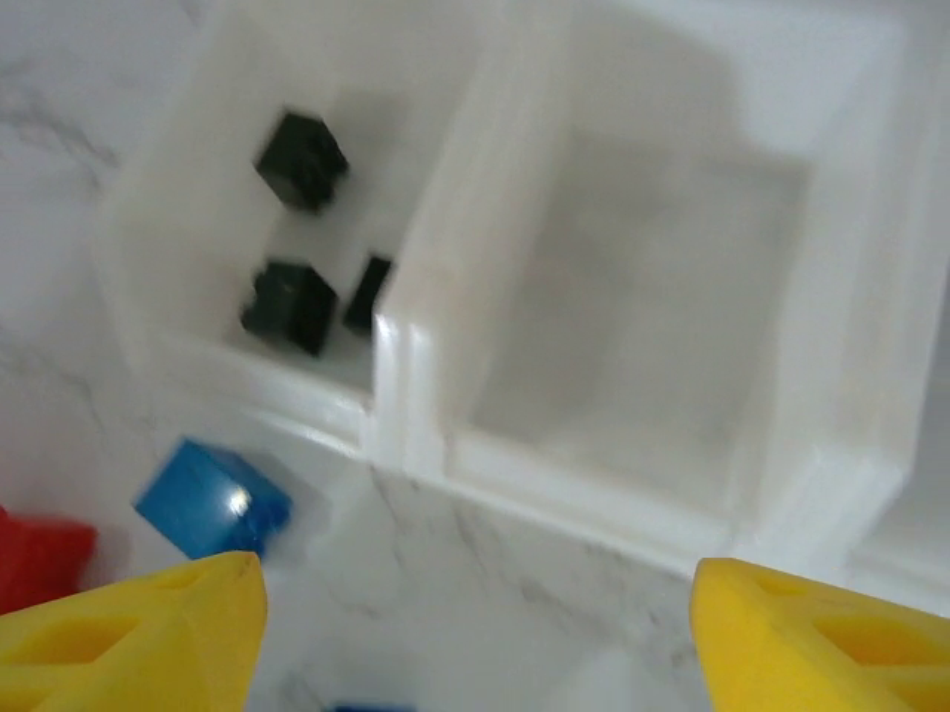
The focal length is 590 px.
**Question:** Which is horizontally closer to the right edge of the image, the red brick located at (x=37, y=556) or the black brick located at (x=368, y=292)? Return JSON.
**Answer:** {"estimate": "the black brick"}

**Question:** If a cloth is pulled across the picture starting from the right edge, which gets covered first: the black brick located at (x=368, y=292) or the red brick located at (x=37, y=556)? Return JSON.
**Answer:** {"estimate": "the black brick"}

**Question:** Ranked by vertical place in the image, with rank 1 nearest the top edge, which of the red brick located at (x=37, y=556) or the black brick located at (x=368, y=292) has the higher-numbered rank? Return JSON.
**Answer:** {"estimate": "the red brick"}

